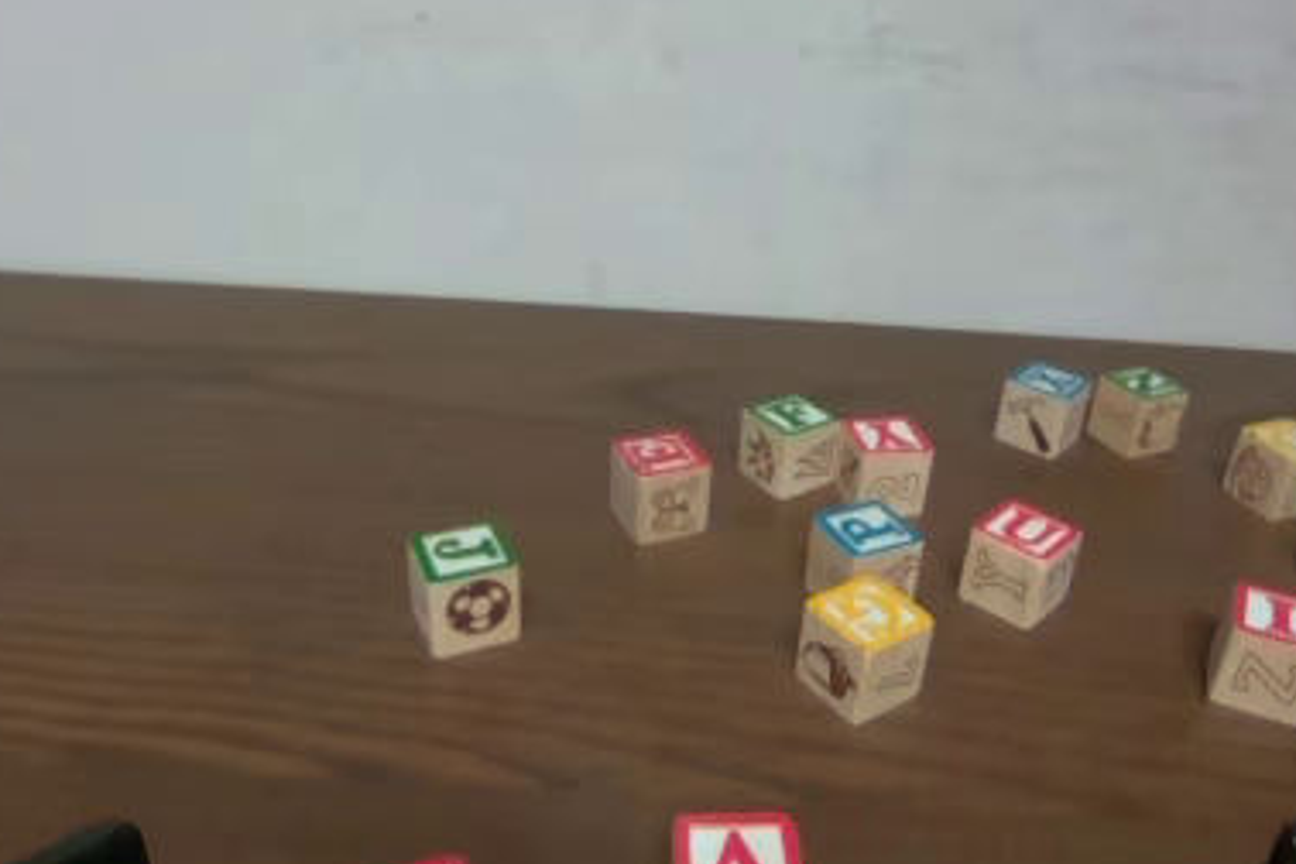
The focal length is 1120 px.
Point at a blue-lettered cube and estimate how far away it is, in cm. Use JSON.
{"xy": [869, 543], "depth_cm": 37.8}
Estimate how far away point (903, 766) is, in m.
0.34
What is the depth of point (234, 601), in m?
0.38
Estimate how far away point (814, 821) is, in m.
0.32
